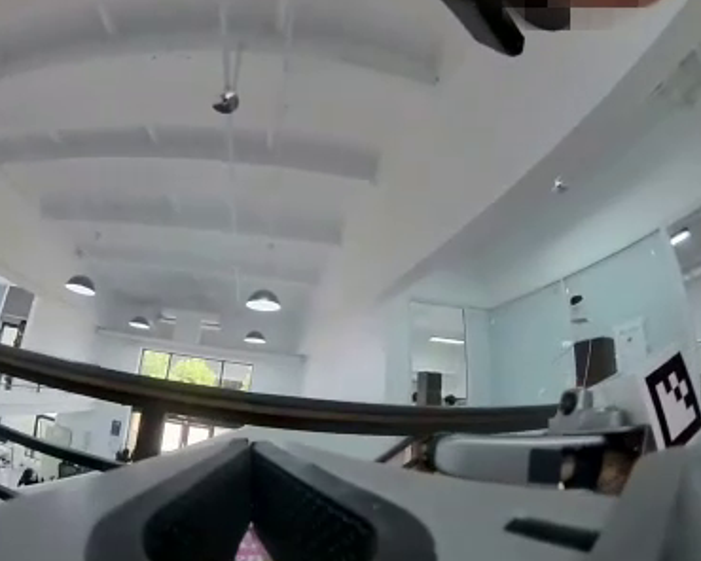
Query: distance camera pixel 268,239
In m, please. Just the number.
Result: 4.71
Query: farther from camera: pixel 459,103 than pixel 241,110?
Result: no
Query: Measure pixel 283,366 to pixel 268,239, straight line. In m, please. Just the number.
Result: 3.48
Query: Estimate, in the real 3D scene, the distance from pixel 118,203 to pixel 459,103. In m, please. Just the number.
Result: 4.75
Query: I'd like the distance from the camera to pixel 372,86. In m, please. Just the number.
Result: 2.59
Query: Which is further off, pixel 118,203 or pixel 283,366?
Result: pixel 283,366
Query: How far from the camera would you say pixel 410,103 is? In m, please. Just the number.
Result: 2.78
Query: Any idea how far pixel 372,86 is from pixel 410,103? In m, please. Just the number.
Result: 0.43
